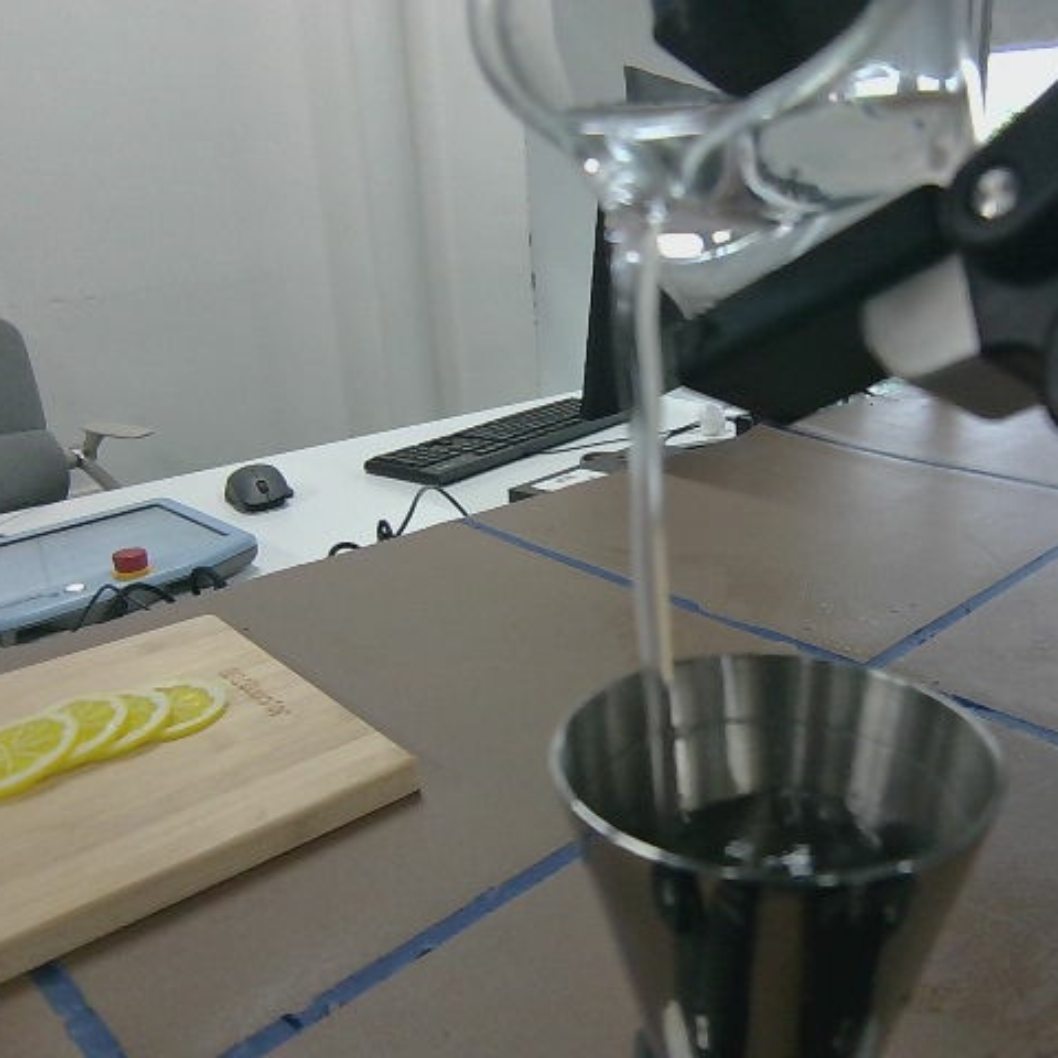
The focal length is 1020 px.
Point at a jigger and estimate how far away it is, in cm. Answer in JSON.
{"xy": [785, 814], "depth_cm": 17.2}
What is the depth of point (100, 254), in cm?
232.1
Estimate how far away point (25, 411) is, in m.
2.117
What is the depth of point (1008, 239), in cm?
9.1
